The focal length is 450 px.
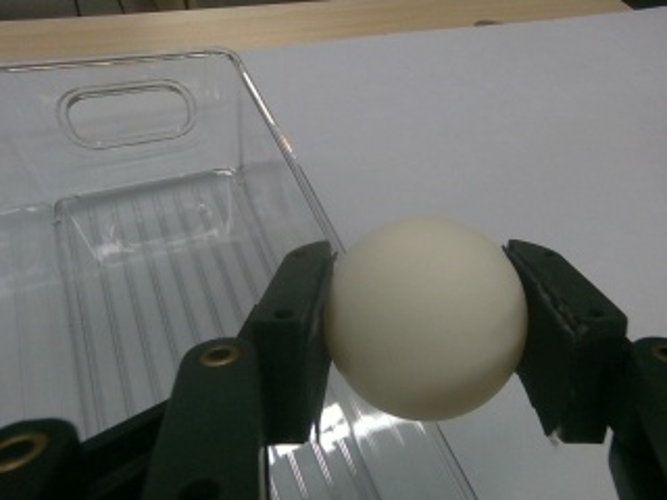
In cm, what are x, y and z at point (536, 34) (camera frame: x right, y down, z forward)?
(19.6, -20.9, 41.8)

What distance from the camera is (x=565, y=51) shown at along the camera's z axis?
0.41 m

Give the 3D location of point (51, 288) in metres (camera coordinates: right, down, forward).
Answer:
(-0.124, 0.017, 0.211)

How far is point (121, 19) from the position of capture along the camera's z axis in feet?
1.22

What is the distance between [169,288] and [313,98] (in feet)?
0.55

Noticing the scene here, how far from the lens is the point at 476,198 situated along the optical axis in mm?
277

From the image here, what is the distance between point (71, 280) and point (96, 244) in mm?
21

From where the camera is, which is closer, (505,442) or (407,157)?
(505,442)

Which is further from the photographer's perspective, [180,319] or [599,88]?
[599,88]

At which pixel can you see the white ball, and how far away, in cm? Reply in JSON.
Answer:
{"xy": [426, 317], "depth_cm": 6.6}

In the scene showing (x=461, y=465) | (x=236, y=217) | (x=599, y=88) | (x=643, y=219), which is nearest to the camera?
(x=461, y=465)

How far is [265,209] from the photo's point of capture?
0.25 metres

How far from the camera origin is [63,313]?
0.671ft

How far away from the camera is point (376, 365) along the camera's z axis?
0.252 ft

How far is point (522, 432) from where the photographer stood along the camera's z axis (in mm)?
194

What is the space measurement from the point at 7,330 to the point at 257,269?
104 millimetres

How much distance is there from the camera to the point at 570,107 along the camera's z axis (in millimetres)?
352

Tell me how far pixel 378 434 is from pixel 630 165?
0.914 feet

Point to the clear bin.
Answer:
(99, 209)
